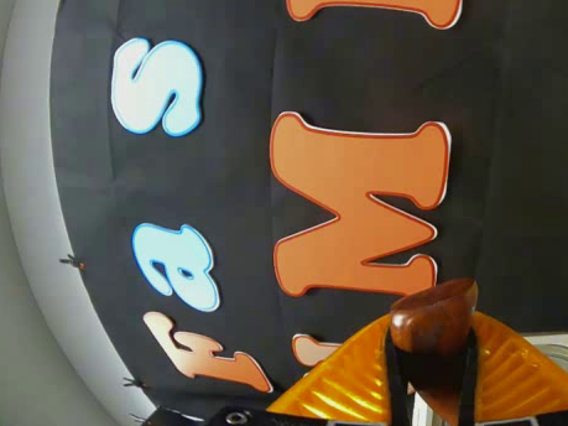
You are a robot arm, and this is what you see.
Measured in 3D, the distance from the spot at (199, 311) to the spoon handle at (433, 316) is 81.9 cm.
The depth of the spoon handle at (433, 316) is 10.1 cm.
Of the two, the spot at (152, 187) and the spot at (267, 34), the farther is the spot at (152, 187).
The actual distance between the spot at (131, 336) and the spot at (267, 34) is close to 92.5 cm.
